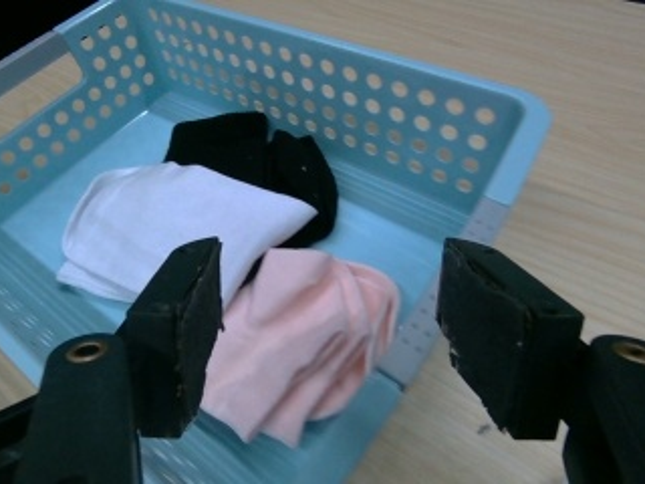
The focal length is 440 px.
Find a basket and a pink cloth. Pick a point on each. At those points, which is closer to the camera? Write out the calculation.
Basket: pixel (430, 134), depth ≈ 23.3 cm
Pink cloth: pixel (303, 343), depth ≈ 20.2 cm
Comparison: 20.2 < 23.3
Closer to the camera: pink cloth
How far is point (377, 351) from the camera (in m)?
0.206
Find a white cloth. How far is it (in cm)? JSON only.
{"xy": [154, 206], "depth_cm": 25.1}
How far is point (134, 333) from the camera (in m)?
0.070
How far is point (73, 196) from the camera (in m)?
0.311
